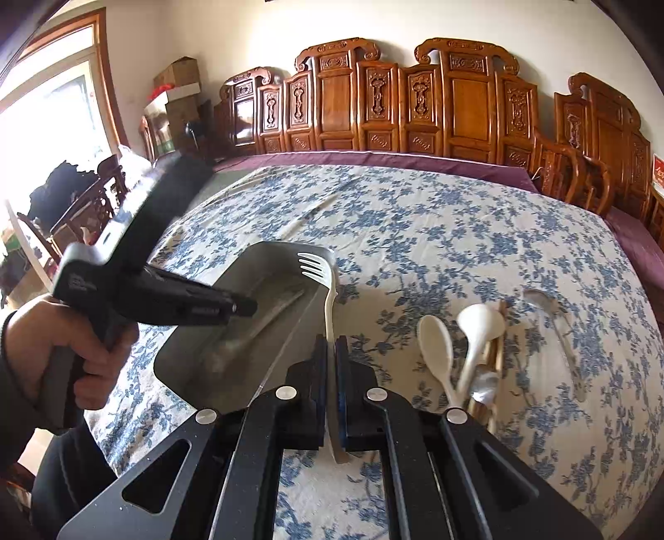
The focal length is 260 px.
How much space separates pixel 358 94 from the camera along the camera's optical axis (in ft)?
3.469

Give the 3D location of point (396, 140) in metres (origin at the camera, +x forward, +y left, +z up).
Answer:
(1.101, -0.328, 0.691)

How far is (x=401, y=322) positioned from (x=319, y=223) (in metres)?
0.241

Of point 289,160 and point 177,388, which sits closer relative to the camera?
point 177,388

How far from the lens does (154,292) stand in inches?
4.26

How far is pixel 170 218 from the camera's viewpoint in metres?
0.118

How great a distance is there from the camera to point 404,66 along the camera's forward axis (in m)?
0.887

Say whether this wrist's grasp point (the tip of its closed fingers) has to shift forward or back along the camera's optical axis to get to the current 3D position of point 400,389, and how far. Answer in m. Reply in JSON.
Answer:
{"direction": "forward", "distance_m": 0.074}

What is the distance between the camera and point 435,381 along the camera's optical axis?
20.2cm

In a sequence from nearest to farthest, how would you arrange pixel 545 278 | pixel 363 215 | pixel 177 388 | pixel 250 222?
pixel 177 388 < pixel 545 278 < pixel 363 215 < pixel 250 222

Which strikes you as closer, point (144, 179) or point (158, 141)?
point (144, 179)

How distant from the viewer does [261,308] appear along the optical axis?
0.966ft

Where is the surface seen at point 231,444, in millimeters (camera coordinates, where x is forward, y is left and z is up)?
(63, 31, -51)

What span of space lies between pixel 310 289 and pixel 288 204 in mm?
272

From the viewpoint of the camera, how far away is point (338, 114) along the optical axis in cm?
116.5

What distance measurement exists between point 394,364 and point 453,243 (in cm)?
21.7

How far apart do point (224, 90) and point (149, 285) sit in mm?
2003

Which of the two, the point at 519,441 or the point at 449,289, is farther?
the point at 449,289

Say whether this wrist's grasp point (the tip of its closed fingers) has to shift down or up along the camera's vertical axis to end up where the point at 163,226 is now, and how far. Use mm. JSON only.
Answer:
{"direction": "up", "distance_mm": 66}

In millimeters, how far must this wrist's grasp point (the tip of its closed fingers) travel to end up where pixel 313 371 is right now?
36

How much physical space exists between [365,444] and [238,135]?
1.947 metres

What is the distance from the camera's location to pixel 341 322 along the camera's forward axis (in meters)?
0.269

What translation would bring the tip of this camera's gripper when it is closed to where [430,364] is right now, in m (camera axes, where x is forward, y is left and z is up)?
(0.080, -0.088, -0.039)

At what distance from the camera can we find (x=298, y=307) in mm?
289

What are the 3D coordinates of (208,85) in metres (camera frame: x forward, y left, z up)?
(1.417, 0.972, 1.547)

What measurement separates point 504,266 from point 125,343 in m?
0.412

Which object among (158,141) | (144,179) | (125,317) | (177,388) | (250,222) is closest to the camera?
(125,317)
